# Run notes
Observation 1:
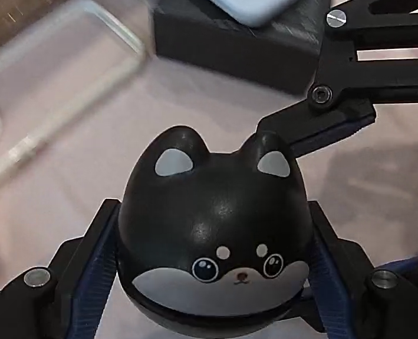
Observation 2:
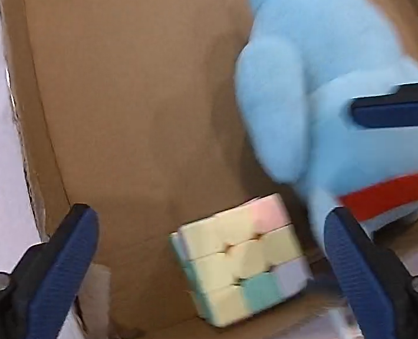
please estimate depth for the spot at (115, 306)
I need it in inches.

About 8.4 inches from the camera.

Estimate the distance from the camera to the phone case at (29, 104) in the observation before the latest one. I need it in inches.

Maybe 7.6 inches.

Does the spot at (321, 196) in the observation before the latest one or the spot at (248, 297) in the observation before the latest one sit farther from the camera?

The spot at (321, 196) in the observation before the latest one is more distant.

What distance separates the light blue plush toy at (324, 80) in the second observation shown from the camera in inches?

8.2 inches from the camera.

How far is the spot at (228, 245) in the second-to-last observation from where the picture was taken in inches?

3.3 inches.

